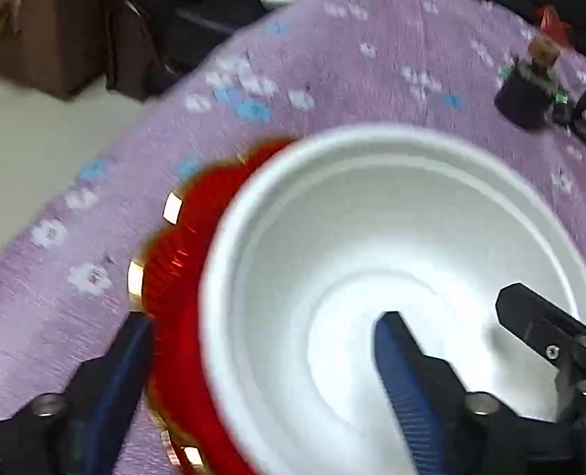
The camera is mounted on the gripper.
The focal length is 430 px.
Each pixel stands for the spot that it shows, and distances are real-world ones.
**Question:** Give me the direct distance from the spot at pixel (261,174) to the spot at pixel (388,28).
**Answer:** 38.6 cm

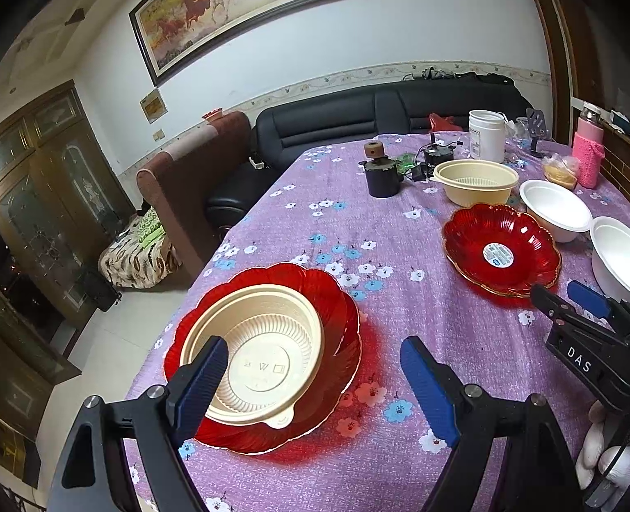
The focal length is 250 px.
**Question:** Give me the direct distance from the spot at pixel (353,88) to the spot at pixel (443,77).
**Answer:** 59.4 cm

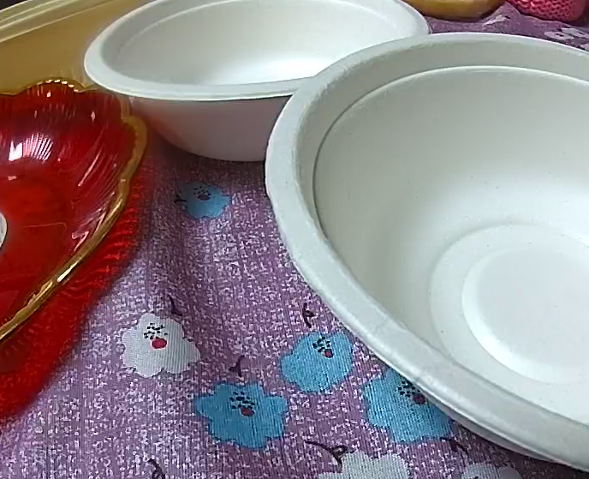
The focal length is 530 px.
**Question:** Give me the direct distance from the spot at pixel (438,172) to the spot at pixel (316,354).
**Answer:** 6.9 cm

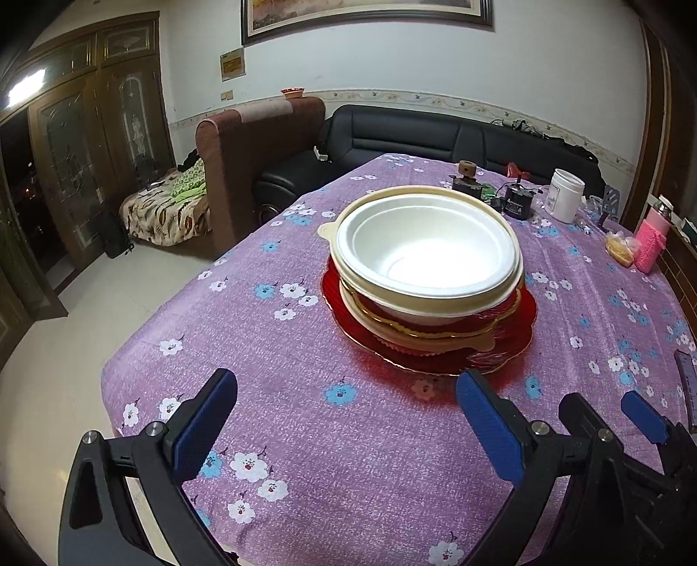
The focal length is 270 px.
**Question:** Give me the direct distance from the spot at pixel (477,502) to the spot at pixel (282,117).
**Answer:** 167.8 cm

